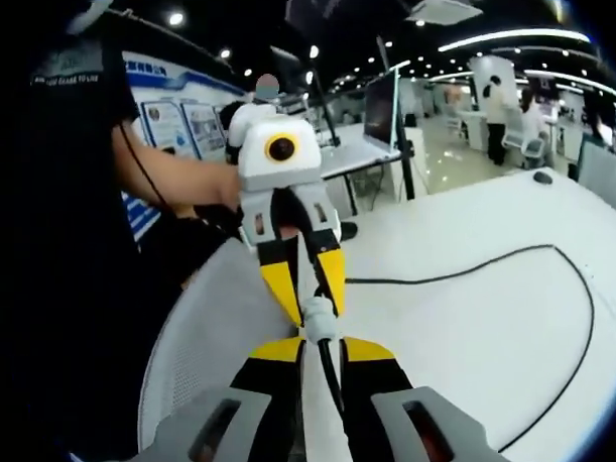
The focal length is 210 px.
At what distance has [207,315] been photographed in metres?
0.259

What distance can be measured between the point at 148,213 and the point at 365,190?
2264mm

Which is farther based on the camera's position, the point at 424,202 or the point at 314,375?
the point at 424,202

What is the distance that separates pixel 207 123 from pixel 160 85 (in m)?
0.952

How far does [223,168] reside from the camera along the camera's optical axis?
274mm

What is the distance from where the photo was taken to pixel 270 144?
0.164 m

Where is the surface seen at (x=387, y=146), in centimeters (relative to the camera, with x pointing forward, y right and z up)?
(52.5, 21.7, 23.2)

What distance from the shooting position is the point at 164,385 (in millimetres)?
146

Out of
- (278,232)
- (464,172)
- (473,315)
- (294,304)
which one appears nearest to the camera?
(294,304)

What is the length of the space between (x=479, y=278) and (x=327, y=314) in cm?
32.4

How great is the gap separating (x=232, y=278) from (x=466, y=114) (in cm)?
446.9

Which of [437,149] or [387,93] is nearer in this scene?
[387,93]

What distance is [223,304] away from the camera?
0.288 meters

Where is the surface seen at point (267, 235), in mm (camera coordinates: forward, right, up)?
(170, -32, -4)

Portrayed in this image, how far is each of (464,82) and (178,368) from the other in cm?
614.0

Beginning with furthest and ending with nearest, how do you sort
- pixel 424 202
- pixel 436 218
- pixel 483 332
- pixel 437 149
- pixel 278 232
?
pixel 437 149 > pixel 424 202 > pixel 436 218 > pixel 483 332 > pixel 278 232

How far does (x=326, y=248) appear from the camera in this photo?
16.3 centimetres

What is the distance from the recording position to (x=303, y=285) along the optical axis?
1.387 ft

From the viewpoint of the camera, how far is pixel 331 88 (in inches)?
165.72

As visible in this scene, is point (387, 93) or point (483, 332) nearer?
point (483, 332)

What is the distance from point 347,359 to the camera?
0.080 m

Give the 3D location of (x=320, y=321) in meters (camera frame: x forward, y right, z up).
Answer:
(0.124, 0.007, -0.056)

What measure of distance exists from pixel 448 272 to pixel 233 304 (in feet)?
1.215
